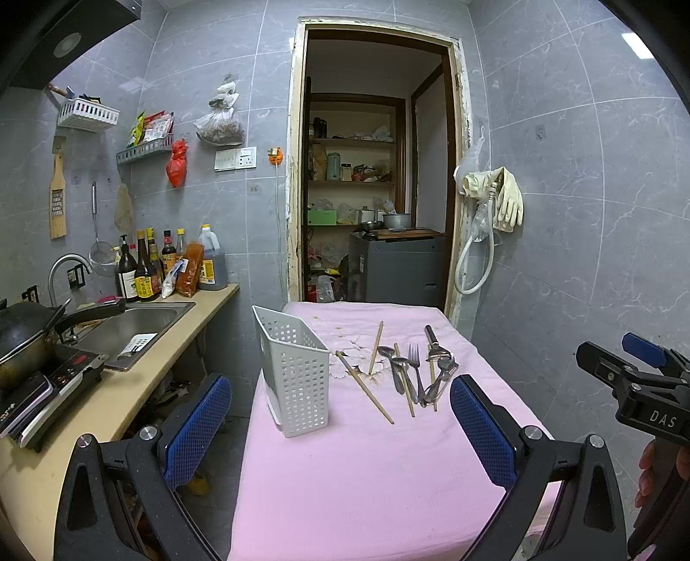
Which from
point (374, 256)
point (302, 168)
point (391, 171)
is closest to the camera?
point (302, 168)

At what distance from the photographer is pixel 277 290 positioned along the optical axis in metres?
1.07

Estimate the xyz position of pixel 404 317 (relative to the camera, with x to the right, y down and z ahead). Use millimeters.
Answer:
(184, 49, 753)

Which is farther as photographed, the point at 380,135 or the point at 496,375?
the point at 380,135

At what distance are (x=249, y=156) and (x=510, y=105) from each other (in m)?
1.07

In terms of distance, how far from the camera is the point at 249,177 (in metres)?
0.90

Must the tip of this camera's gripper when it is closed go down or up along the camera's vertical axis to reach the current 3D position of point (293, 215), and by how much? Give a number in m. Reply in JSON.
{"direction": "up", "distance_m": 0.368}

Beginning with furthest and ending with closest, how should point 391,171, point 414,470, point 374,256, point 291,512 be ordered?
point 391,171 → point 374,256 → point 414,470 → point 291,512

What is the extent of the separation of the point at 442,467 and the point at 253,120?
1.17 meters

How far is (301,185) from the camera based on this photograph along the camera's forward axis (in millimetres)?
1022

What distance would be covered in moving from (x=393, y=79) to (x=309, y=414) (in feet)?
8.39

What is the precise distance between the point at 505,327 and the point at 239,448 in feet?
4.27

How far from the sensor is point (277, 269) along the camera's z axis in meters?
1.04

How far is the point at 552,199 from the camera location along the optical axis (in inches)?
24.01

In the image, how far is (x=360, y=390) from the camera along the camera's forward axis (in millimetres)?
458

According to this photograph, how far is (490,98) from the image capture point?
779 mm

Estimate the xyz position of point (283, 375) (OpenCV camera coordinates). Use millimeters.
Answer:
(-69, 90, 308)

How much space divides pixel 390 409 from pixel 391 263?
111.9 centimetres

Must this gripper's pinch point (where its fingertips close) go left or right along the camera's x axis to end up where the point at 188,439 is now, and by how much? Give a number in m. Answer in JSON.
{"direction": "left", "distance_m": 0.050}

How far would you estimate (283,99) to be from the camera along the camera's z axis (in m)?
0.81

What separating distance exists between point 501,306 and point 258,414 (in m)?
0.99

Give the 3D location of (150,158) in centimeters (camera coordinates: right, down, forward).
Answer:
(-82.8, -61.9, 80.8)

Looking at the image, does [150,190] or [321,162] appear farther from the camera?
[321,162]

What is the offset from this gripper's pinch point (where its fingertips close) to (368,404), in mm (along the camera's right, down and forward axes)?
(47, 139, 293)

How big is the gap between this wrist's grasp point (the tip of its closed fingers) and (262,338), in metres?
0.21

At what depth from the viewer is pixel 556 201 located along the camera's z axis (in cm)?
59.1
